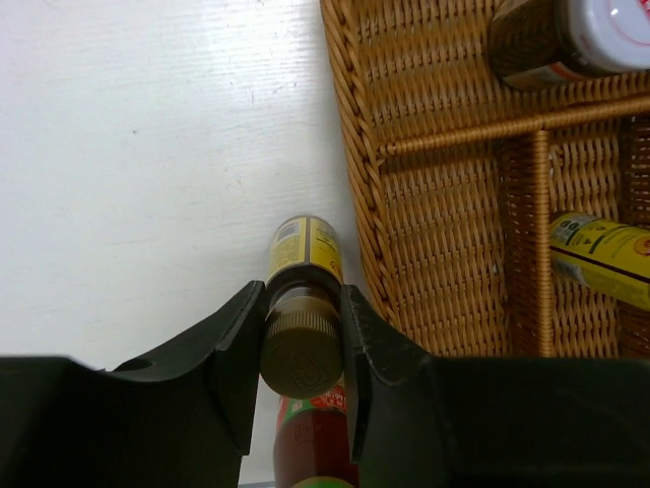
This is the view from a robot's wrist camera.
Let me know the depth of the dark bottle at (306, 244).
About 189 mm.
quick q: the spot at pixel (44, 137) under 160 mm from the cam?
No.
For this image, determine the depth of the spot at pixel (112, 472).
About 46 mm.
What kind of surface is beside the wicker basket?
A white, scuffed flat surface
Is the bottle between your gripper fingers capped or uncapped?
The bottle between the gripper fingers is capped.
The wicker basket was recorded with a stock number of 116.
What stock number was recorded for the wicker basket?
Stock number 116
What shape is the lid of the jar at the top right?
The lid of the jar is round.
